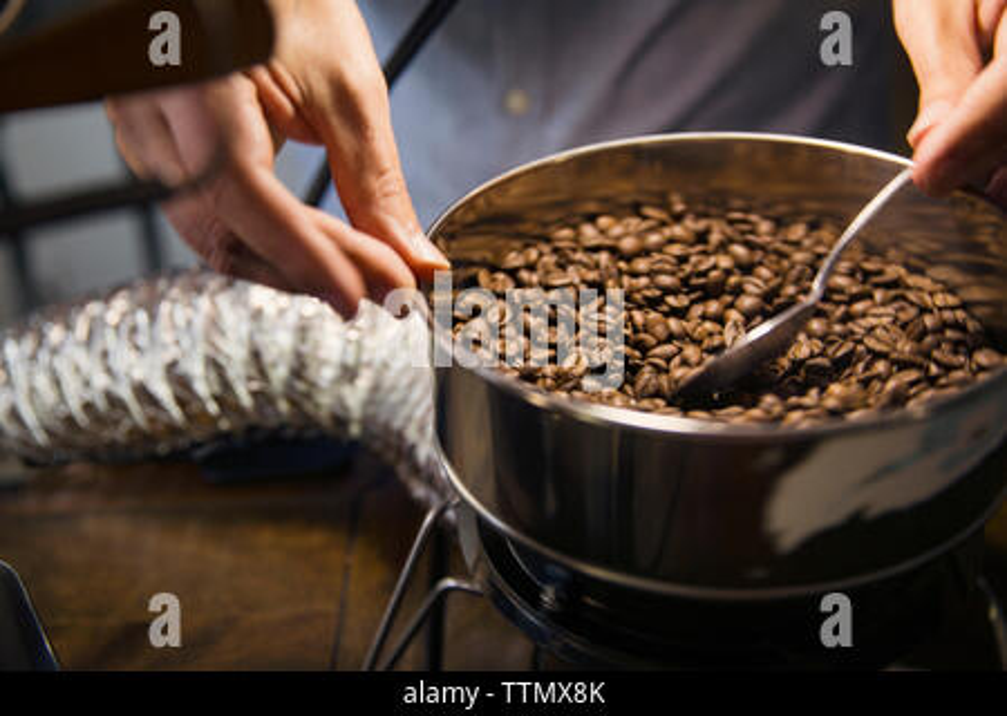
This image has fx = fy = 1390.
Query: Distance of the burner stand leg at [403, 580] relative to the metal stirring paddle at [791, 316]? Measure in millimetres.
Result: approx. 176 mm
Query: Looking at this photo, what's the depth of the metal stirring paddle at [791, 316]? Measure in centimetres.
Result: approx. 45.6 cm
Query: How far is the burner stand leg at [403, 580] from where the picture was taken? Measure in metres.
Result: approx. 0.522 m
